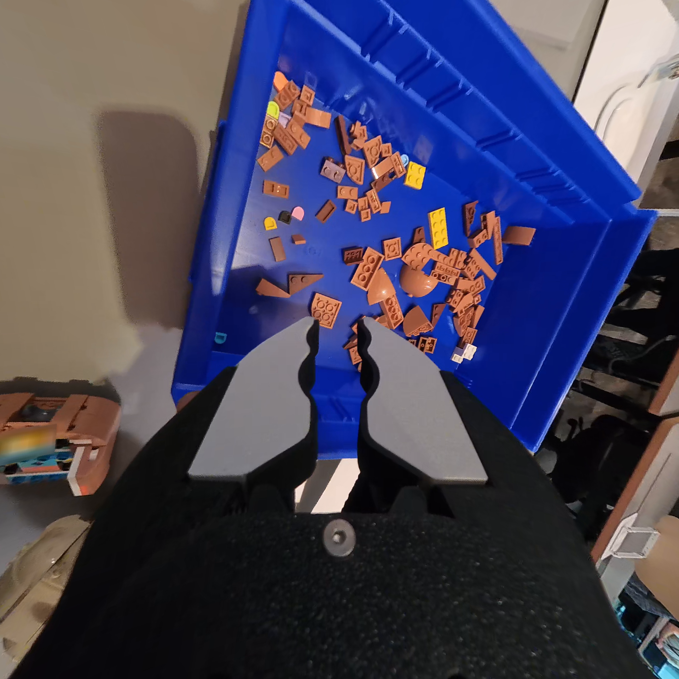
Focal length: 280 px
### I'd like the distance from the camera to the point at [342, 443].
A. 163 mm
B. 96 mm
A

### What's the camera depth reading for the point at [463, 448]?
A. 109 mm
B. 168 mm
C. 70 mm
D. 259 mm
C

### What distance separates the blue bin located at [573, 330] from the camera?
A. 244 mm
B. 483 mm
A

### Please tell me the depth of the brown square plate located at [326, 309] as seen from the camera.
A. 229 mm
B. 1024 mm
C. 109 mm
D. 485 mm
A

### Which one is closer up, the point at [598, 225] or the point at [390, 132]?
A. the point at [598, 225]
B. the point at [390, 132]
B

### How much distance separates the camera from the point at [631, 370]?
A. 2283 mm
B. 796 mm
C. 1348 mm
C

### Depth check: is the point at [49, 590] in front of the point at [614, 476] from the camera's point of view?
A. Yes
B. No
A

